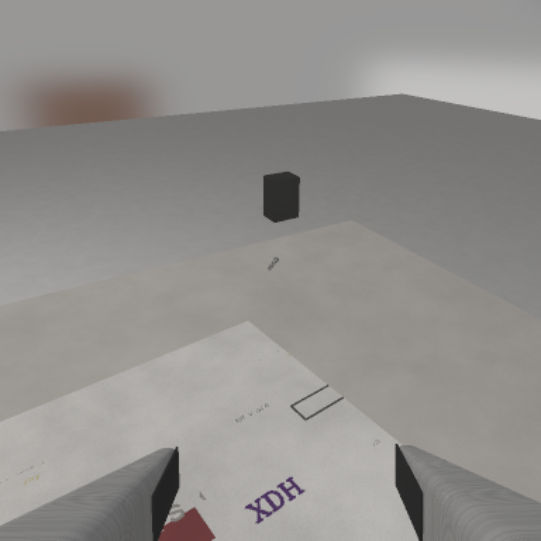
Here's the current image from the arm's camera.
Prompt: Figure out the three-component gripper-frame offset to pixel column 216, row 293.
Response: Left 0.052 m, then up 0.021 m, then forward 0.222 m

Prompt: Figure out the three-component gripper-frame offset to pixel column 268, row 272.
Response: Left 0.014 m, then up 0.034 m, then forward 0.254 m

Prompt: Question for the scene: gripper goes 0.3 m ahead in its facing direction — is pixel column 48, row 357 still beyond it? Answer yes or no.
Response: No

Prompt: Determine whether pixel column 48, row 357 is positioned to the right of the gripper in the frame. Answer yes or no.
Response: No

